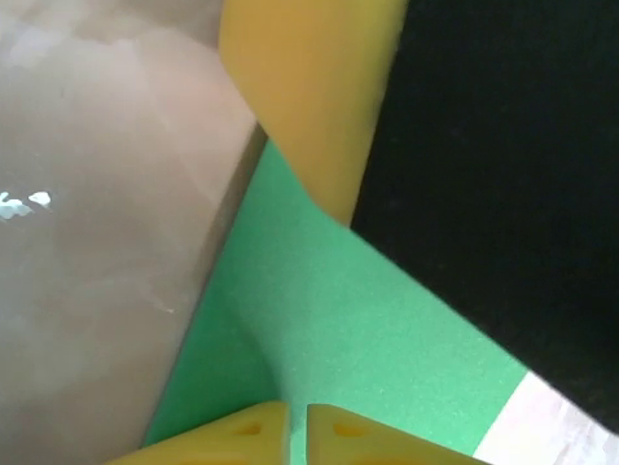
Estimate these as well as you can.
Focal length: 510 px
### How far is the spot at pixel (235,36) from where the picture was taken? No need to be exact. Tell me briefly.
Depth: 71 mm.

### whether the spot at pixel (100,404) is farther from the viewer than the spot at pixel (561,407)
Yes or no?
no

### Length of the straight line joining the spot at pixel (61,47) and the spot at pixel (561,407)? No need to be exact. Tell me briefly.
About 204 mm, straight-line.

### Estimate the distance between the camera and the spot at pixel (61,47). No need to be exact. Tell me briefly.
Maybe 63 mm.

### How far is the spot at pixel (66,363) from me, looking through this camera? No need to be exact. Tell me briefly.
I'd estimate 68 mm.

